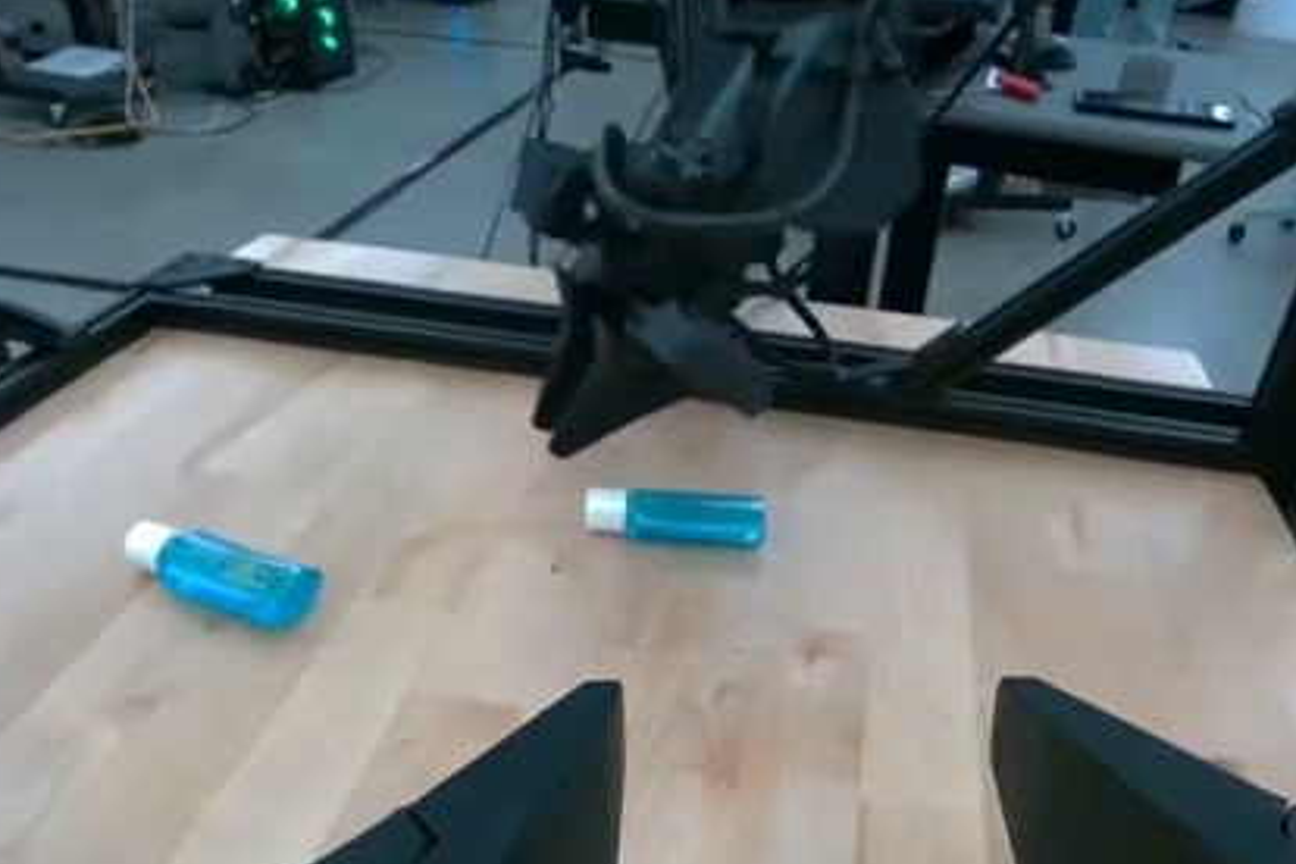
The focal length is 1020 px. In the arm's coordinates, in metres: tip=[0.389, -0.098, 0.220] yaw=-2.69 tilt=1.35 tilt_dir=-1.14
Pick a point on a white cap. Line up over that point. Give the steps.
White cap: pixel (599, 499)
Where the gripper would land: below the image
Gap right in the image ~ -0.050 m
Gap up in the image ~ 0.365 m
Image right, in the arm's axes = (cos(yaw), sin(yaw)) = (cos(-2.69), sin(-2.69)) = (-0.900, -0.436)
Image up, in the arm's axes = (-sin(yaw), cos(yaw)) = (0.436, -0.900)
Move = gap right * image right + gap up * image up = -0.050 * (-0.900, -0.436) + 0.365 * (0.436, -0.900) = (0.204, -0.307) m
New position = tip + move = (0.389, -0.098) + (0.204, -0.307) = (0.593, -0.405) m
Distance to move = sqrt(0.204**2 + (-0.307)**2) = 0.369 m
Lined up to begin with (within 0.02 m)? 0.369 >= 0.02, so no
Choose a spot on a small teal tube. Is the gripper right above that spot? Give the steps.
Small teal tube: pixel (211, 571)
Where the gripper would land: below the image
Gap right in the image ~ -0.213 m
Gap up in the image ~ 0.283 m
Image right, in the arm's axes = (cos(yaw), sin(yaw)) = (cos(-2.69), sin(-2.69)) = (-0.900, -0.436)
Image up, in the arm's axes = (-sin(yaw), cos(yaw)) = (0.436, -0.900)
Move = gap right * image right + gap up * image up = -0.213 * (-0.900, -0.436) + 0.283 * (0.436, -0.900) = (0.315, -0.162) m
New position = tip + move = (0.389, -0.098) + (0.315, -0.162) = (0.704, -0.260) m
Distance to move = sqrt(0.315**2 + (-0.162)**2) = 0.354 m
Lined up (within 0.02 m)? 0.354 >= 0.02, so no
